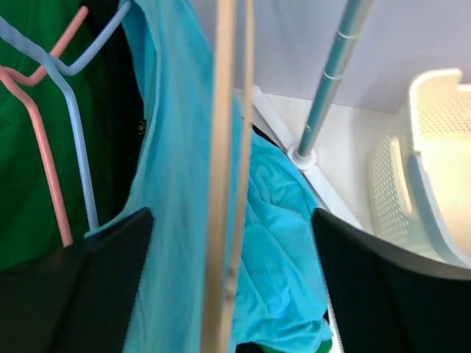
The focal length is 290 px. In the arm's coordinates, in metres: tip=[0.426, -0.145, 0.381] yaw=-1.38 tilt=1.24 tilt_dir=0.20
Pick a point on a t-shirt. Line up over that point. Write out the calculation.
T-shirt: pixel (30, 235)
Where the gripper would land: (239, 264)
Error right in the picture ≈ -0.096 m
Error up in the picture ≈ -0.013 m (measured parallel to the ground, though from here the point appears above the landing spot)
Picture right, in the arm's axes = (cos(yaw), sin(yaw)) = (cos(-1.38), sin(-1.38)) = (0.190, -0.982)
Picture up, in the arm's axes = (-sin(yaw), cos(yaw)) = (0.982, 0.190)
Move = error right × picture right + error up × picture up = -0.096 × (0.190, -0.982) + (-0.013) × (0.982, 0.190) = (-0.031, 0.092) m
Target = tip + move = (0.426, -0.145) + (-0.031, 0.092) = (0.395, -0.053) m
Distance to move = √((-0.031)² + 0.092²) = 0.097 m
Lined up before moving (within 0.02 m)? 0.097 ≥ 0.02, so no
